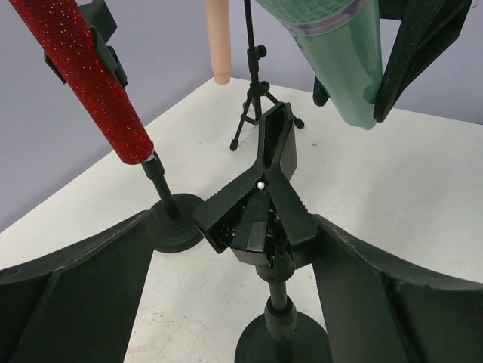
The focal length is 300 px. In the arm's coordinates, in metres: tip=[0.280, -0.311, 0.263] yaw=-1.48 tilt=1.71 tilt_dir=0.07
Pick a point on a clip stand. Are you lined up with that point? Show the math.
Clip stand: pixel (259, 197)
Spot straight below the gripper: (229, 219)
Error right in the picture ≈ 0.016 m
Error up in the picture ≈ 0.001 m
Picture right, in the arm's axes = (cos(yaw), sin(yaw)) = (cos(-1.48), sin(-1.48)) = (0.091, -0.996)
Picture up, in the arm's axes = (-sin(yaw), cos(yaw)) = (0.996, 0.091)
Move = error right * picture right + error up * picture up = 0.016 * (0.091, -0.996) + 0.001 * (0.996, 0.091) = (0.002, -0.016) m
New position = tip + move = (0.280, -0.311) + (0.002, -0.016) = (0.282, -0.327) m
Length of the move = sqrt(0.002^2 + (-0.016)^2) = 0.016 m
Lined up (within 0.02 m)? 0.016 < 0.02, so yes
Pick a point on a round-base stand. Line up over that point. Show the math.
Round-base stand: pixel (175, 227)
Spot straight below the gripper: (229, 219)
Error right in the picture ≈ -0.126 m
Error up in the picture ≈ 0.188 m, ignoring height (the point only appears below the landing spot because of the viewpoint)
Picture right, in the arm's axes = (cos(yaw), sin(yaw)) = (cos(-1.48), sin(-1.48)) = (0.091, -0.996)
Picture up, in the arm's axes = (-sin(yaw), cos(yaw)) = (0.996, 0.091)
Move = error right * picture right + error up * picture up = -0.126 * (0.091, -0.996) + 0.188 * (0.996, 0.091) = (0.176, 0.143) m
New position = tip + move = (0.280, -0.311) + (0.176, 0.143) = (0.456, -0.168) m
Length of the move = sqrt(0.176^2 + 0.143^2) = 0.227 m
Already lined up (within 0.02 m)? 0.227 >= 0.02, so no
